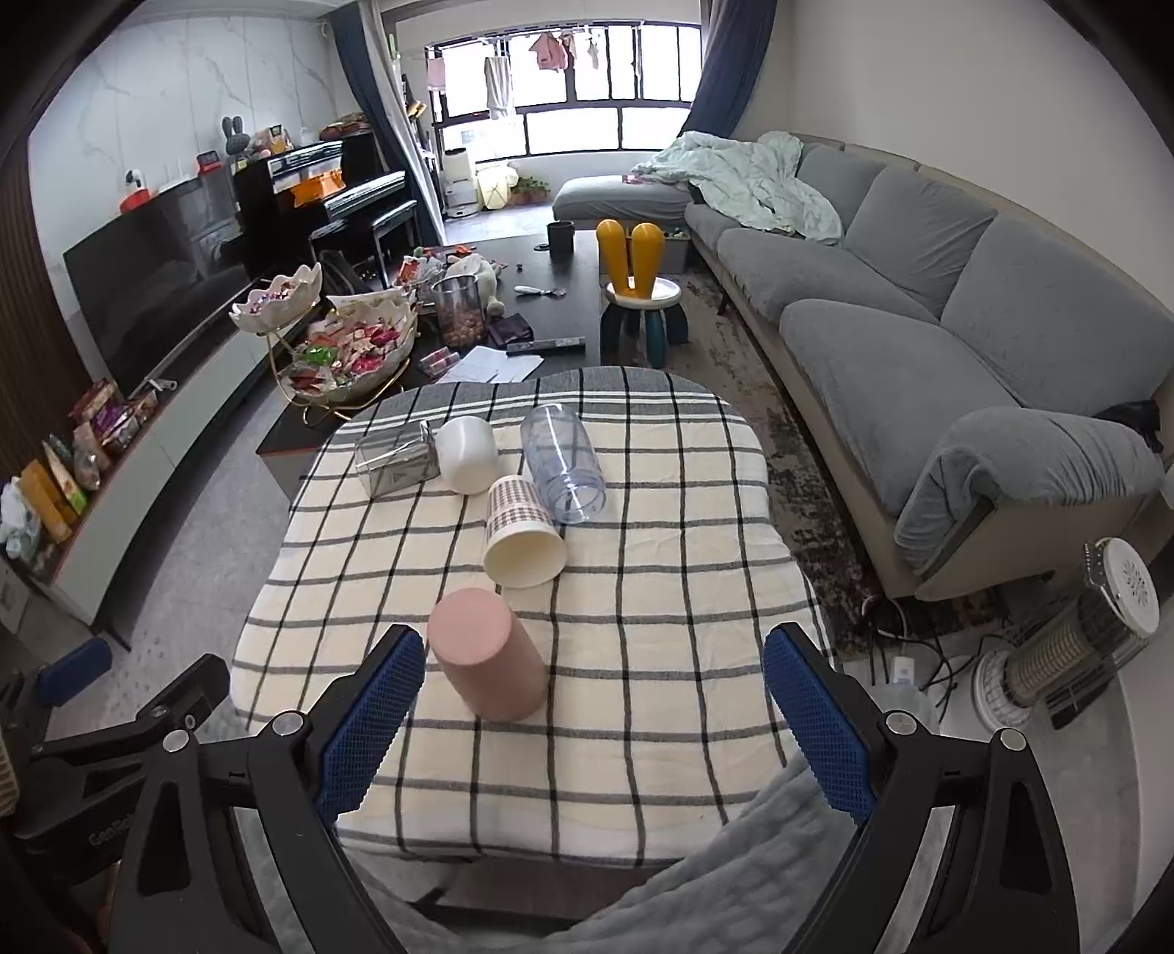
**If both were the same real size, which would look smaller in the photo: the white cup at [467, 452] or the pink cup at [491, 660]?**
the white cup

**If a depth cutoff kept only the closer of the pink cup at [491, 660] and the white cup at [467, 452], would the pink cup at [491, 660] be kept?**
yes

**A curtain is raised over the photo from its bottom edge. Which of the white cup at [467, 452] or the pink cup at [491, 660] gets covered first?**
the pink cup

